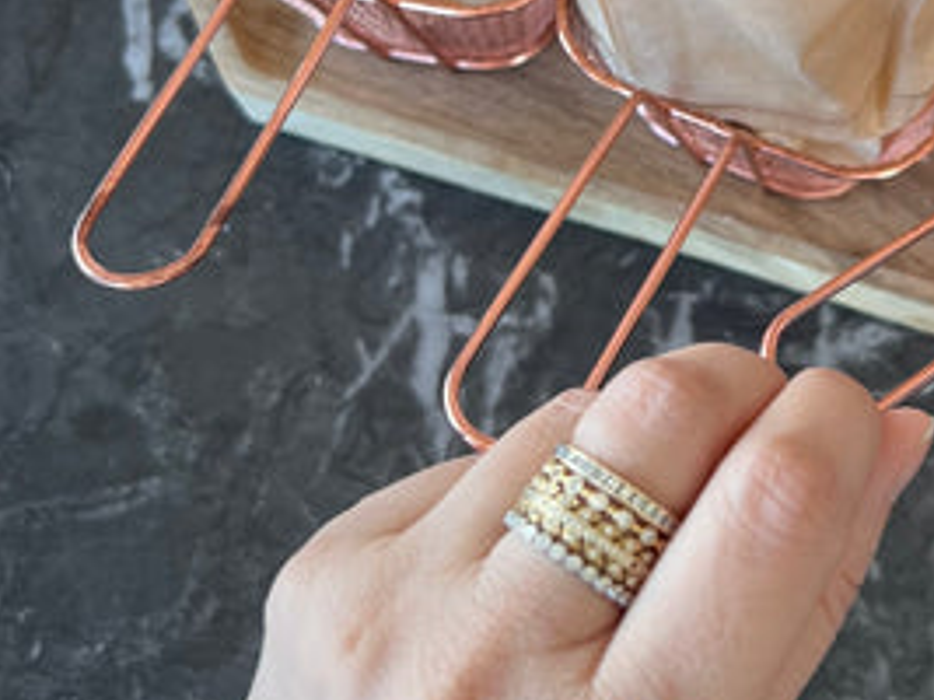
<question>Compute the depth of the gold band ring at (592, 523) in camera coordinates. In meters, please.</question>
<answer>~0.385 meters</answer>
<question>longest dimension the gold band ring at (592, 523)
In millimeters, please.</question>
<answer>~22 millimeters</answer>
